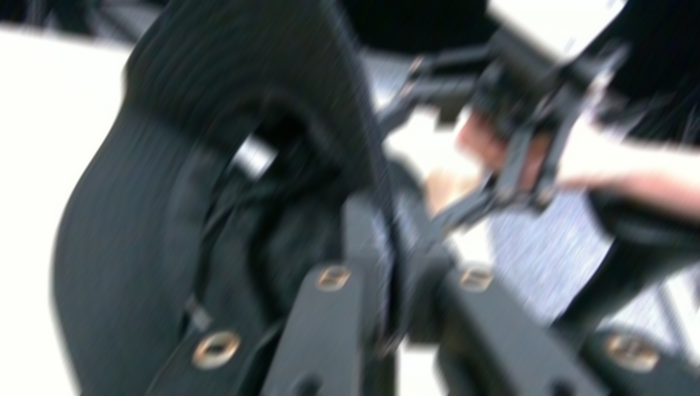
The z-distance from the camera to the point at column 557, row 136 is 21.1cm.
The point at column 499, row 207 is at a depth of 21.0cm.
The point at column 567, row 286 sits 112.2cm from the camera.
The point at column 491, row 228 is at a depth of 120.5cm.
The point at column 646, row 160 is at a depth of 28.5cm.
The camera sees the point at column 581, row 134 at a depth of 26.2cm.
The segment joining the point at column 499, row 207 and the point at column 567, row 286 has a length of 112.2cm.
